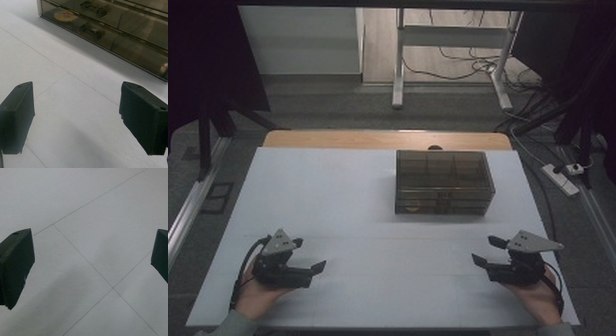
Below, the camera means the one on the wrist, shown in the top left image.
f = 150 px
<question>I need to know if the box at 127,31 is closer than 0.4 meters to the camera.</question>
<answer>Yep.</answer>
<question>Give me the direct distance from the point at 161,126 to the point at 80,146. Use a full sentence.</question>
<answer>The distance separating the point at 161,126 and the point at 80,146 is roughly 0.084 meters.</answer>
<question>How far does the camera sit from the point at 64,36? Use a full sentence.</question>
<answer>Seen from the camera, the point at 64,36 lies at a depth of 0.243 meters.</answer>
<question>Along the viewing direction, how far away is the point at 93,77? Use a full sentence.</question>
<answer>Looking through the camera, the point at 93,77 is about 0.192 meters away.</answer>
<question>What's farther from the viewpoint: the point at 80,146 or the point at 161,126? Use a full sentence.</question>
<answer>Seen from the camera, of the point at 80,146 and the point at 161,126 the further one is the point at 80,146.</answer>
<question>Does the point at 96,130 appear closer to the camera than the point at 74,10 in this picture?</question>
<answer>Yep.</answer>
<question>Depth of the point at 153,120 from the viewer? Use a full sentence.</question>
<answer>The range from the camera to the point at 153,120 is 0.075 meters.</answer>
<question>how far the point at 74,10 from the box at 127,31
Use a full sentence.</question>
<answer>The distance of the point at 74,10 from the box at 127,31 is about 0.083 meters.</answer>
